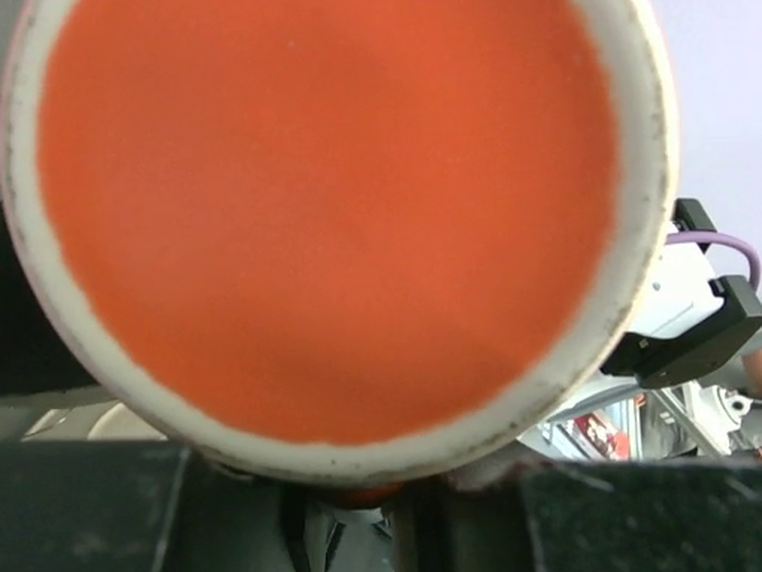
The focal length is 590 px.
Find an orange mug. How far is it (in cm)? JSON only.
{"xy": [341, 160], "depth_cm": 7.5}
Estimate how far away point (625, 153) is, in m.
0.071
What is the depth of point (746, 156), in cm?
69.5
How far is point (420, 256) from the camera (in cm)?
7.4
